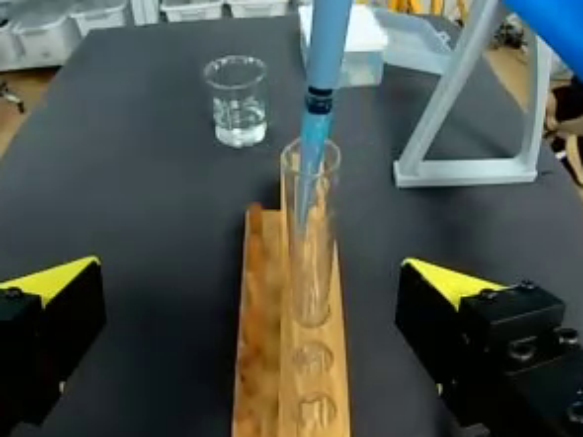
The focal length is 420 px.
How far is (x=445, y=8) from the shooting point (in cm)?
220.2

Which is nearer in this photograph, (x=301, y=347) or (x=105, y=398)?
(x=301, y=347)

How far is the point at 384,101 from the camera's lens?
1.671ft

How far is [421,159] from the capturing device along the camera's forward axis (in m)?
0.399

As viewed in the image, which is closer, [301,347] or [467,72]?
[301,347]

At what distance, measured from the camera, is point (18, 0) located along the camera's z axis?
71.48 inches

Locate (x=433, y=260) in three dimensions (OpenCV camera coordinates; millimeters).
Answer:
(126, 41, 357)

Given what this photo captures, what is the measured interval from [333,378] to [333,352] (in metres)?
0.015

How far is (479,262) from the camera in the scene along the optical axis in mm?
352

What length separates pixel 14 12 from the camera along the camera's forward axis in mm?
1800

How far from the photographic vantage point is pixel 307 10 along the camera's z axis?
543mm

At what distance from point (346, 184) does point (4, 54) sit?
7.483 feet

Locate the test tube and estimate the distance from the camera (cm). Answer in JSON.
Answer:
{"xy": [309, 228], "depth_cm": 16.6}

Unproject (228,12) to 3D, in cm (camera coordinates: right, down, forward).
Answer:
(-30.3, -99.3, 183.7)

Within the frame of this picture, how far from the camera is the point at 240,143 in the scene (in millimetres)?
452

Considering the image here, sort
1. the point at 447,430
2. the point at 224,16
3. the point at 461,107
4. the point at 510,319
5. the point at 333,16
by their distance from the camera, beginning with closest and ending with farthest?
1. the point at 510,319
2. the point at 333,16
3. the point at 447,430
4. the point at 461,107
5. the point at 224,16

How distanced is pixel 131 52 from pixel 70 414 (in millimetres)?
555

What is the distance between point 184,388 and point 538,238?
0.340m
